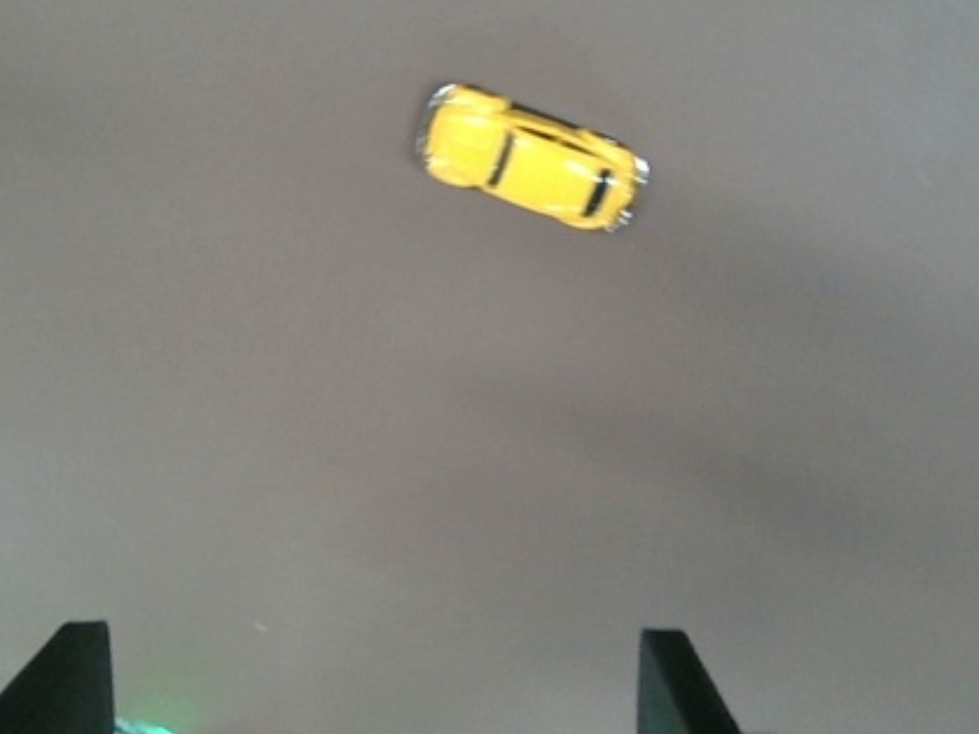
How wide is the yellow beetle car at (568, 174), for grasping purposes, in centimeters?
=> 4.5
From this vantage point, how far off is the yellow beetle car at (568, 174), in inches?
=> 17.0
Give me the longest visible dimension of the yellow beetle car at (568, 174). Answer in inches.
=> 4.4
